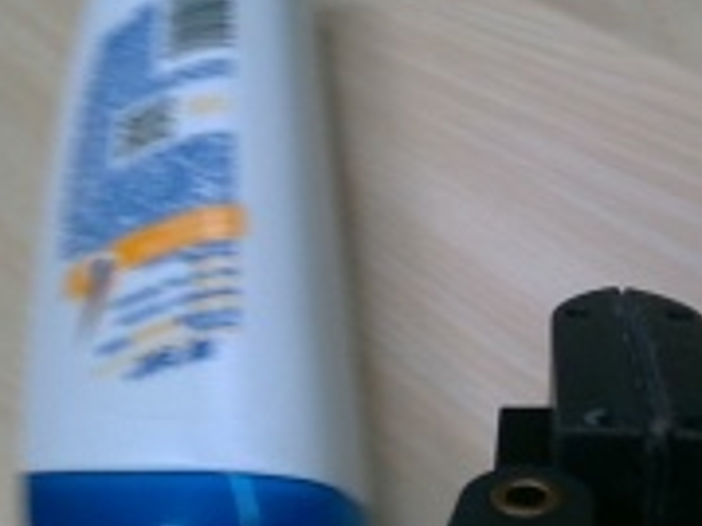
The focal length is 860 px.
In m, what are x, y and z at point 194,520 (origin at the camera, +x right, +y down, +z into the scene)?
(-0.022, 0.037, 0.128)

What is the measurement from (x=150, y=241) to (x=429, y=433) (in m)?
0.060

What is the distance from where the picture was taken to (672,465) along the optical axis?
69 millimetres

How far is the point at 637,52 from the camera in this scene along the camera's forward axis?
19.3 centimetres

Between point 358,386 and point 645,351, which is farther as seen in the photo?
point 358,386

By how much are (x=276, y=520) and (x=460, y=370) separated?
5.0 cm

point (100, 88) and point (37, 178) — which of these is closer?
point (100, 88)

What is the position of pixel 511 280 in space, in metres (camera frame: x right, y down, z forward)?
(0.032, 0.004, 0.170)

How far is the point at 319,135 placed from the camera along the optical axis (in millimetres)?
186

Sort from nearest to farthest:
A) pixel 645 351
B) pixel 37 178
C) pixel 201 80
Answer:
pixel 645 351 → pixel 201 80 → pixel 37 178

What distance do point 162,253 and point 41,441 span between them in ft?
0.117

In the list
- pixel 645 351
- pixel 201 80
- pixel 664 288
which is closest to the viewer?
pixel 645 351

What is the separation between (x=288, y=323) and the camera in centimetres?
14.8

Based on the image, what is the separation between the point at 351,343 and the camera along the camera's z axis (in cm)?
16.5

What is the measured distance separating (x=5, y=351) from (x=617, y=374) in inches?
6.25

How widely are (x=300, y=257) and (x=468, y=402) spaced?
0.133 feet

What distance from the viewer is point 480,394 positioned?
0.158 metres

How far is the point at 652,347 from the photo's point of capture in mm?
85

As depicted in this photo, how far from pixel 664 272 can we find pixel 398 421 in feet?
0.193

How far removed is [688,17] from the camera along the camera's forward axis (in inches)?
7.63

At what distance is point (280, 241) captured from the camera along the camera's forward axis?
6.23 inches

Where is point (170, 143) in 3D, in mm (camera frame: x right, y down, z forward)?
(-33, -22, 173)

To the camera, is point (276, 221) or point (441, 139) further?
point (441, 139)
